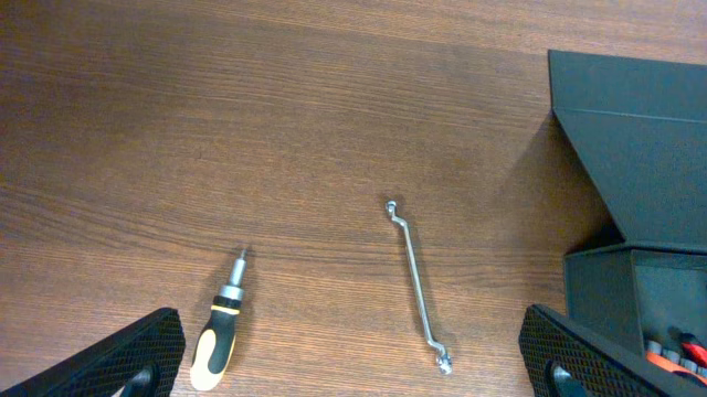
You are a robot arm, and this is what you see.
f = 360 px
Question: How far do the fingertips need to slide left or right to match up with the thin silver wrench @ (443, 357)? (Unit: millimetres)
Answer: Right 80 mm.

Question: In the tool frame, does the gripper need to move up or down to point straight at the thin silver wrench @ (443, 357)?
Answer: Down.

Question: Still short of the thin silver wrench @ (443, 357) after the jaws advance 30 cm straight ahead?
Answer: No.

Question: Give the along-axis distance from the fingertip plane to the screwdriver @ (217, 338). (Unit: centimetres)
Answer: Approximately 14.5 cm.

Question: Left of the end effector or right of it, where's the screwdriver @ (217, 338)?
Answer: Left.

